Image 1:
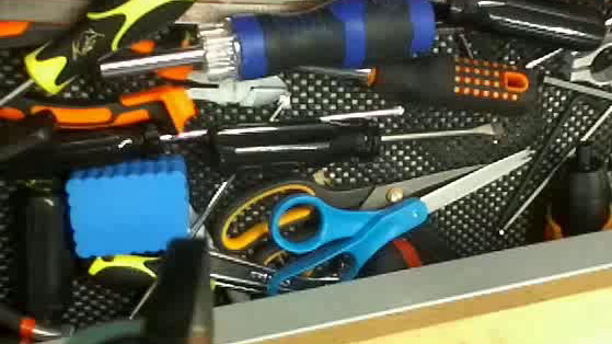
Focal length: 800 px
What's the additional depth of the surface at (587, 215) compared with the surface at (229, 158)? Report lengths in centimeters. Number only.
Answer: 9.9
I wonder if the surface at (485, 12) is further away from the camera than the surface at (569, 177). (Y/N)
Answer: N
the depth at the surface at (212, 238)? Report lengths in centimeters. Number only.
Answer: 51.4
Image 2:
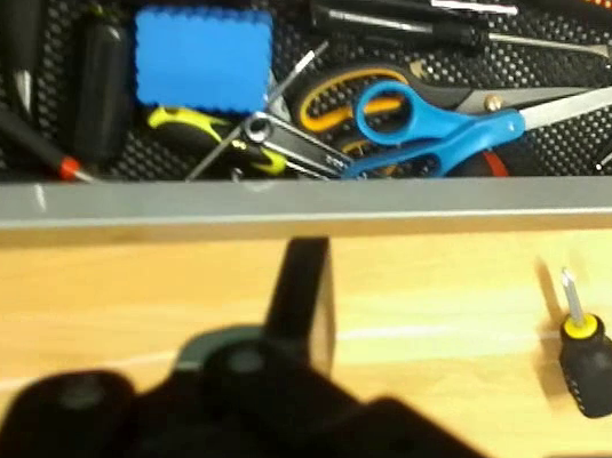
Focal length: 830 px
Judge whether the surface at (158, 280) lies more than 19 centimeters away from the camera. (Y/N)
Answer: Y
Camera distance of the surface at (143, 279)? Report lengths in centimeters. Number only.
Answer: 42.7
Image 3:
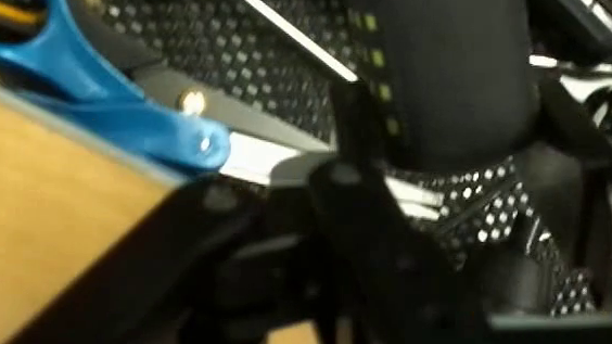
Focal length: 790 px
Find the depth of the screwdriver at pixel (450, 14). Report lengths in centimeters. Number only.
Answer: 15.4
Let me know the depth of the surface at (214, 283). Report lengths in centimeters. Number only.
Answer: 11.6
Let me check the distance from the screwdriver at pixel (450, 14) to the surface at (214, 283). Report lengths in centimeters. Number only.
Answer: 7.4
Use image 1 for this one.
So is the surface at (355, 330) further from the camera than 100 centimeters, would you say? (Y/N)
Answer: N
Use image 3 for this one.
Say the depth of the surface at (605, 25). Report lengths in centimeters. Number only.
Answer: 32.6
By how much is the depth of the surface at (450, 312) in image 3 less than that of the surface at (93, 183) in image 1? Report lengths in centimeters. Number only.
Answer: 36.0
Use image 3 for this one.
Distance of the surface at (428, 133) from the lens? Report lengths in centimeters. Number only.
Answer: 16.3
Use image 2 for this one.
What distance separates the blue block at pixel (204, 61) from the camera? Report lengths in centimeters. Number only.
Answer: 45.7
